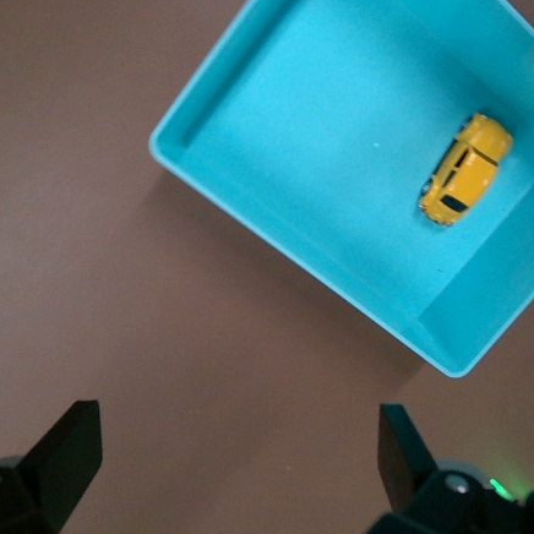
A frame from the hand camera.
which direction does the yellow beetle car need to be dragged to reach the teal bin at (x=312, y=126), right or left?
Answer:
left
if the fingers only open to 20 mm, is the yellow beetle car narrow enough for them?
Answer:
nope
